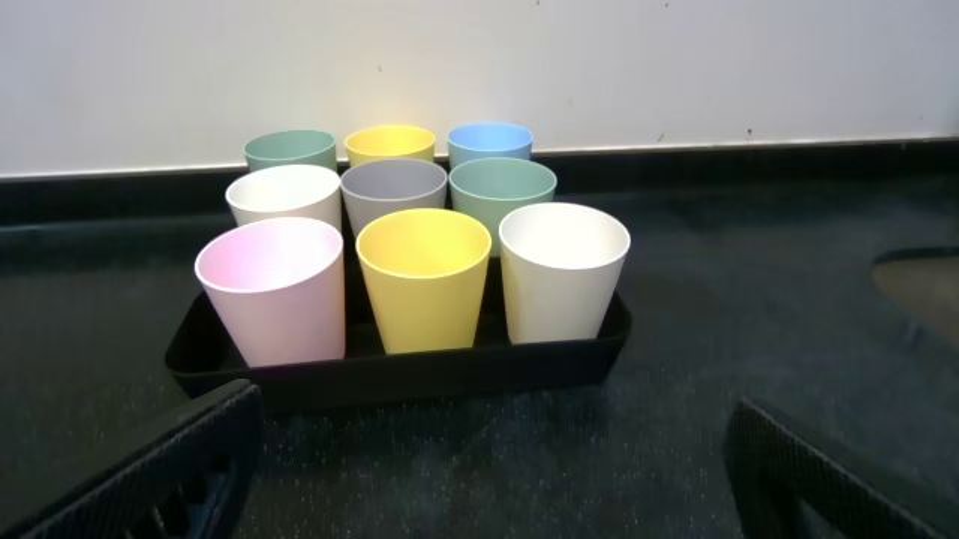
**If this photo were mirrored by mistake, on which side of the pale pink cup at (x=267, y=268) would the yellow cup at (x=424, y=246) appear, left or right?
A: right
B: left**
B

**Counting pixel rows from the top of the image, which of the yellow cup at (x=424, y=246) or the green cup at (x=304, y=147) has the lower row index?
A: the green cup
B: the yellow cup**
A

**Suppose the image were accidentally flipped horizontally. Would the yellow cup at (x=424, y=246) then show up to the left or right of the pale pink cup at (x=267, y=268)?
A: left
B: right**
A

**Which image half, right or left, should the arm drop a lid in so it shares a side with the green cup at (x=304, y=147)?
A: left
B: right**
A

